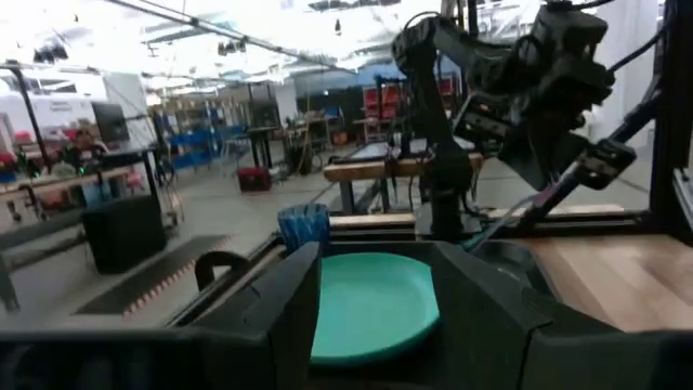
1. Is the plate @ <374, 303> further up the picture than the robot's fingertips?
no
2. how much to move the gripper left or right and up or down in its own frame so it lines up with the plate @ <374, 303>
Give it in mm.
right by 24mm, down by 253mm
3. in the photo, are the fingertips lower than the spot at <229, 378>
no
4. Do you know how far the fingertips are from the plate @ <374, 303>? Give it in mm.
406mm
